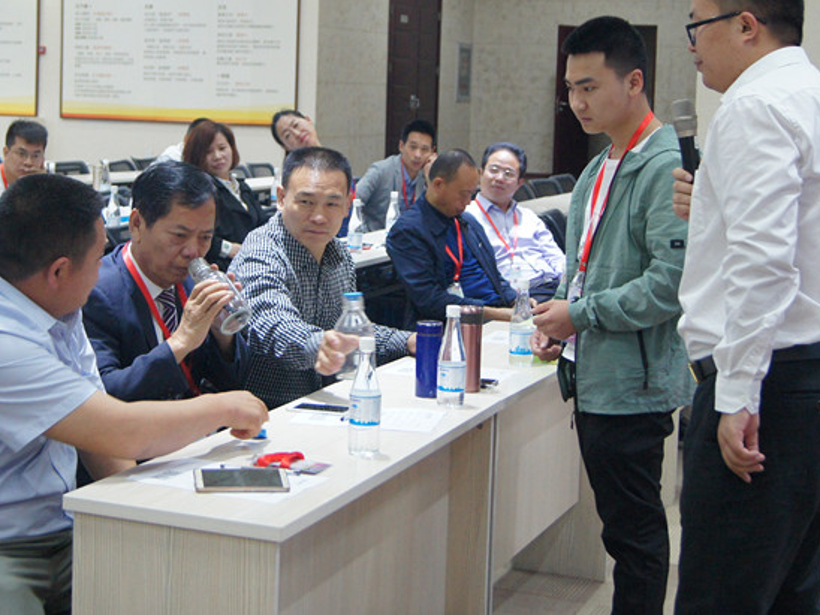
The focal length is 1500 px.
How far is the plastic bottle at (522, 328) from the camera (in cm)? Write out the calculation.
Edge pixels: (523, 279), (520, 365)
Physical size ≈ 23.1 cm
Apparent size = √((523 − 520)² + (365 − 279)²) = 86 px
Depth = focal length × physical size / apparent size = 1500 × 23.1 / 86 = 402.9 cm
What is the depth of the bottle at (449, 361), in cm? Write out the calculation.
Edge pixels: (453, 304), (450, 406)
Physical size ≈ 22.9 cm
Apparent size = √((453 − 450)² + (406 − 304)²) = 102 px
Depth = focal length × physical size / apparent size = 1500 × 22.9 / 102 = 336.8 cm
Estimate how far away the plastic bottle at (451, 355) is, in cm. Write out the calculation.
Edge pixels: (453, 305), (450, 406)
Physical size ≈ 22.8 cm
Apparent size = √((453 − 450)² + (406 − 305)²) = 101 px
Depth = focal length × physical size / apparent size = 1500 × 22.8 / 101 = 338.6 cm
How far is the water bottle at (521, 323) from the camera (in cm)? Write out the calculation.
Edge pixels: (523, 280), (521, 365)
Physical size ≈ 23.0 cm
Apparent size = √((523 − 521)² + (365 − 280)²) = 85 px
Depth = focal length × physical size / apparent size = 1500 × 23.0 / 85 = 405.9 cm
